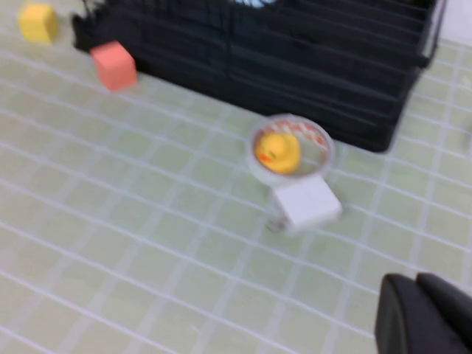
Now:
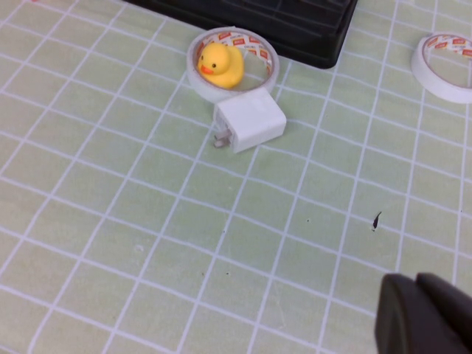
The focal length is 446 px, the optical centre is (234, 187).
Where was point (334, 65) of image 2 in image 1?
[388, 150]
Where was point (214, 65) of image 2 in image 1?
[273, 154]
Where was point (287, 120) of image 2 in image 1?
[342, 206]
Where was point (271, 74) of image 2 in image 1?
[326, 161]
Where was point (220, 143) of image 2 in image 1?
[276, 228]
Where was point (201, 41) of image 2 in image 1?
[261, 129]
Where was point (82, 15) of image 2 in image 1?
[155, 105]
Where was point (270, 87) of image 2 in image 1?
[325, 173]
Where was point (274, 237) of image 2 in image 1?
[326, 324]
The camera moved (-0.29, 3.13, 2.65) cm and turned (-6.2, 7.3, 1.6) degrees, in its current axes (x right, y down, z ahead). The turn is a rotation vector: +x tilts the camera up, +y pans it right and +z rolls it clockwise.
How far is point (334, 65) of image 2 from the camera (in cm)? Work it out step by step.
Match in image 1: (388, 150)
Lens distortion: small
With the camera's turn undone = (388, 150) rotated by (6.2, -7.3, -1.6) degrees = (327, 99)
Shift in y = 99 - 65 = 34 px
Pixels from centre = 99 - 187 = -88 px
Depth = (focal length * move down - pixels from centre * move ahead) / shift = (446 * 3.13 - (-88) * 2.65) / 34 = (1395.98 - (-233.2)) / 34 = 1629.18 / 34 = 47.9 cm
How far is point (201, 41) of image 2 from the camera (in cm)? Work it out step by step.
Match in image 1: (261, 129)
Lens distortion: small
With the camera's turn undone = (261, 129) rotated by (6.2, -7.3, -1.6) degrees = (202, 79)
Shift in y = 79 - 41 = 38 px
Pixels from centre = 79 - 187 = -108 px
Depth = (focal length * move down - pixels from centre * move ahead) / shift = (446 * 3.13 - (-108) * 2.65) / 38 = (1395.98 - (-286.2)) / 38 = 1682.18 / 38 = 44.3 cm
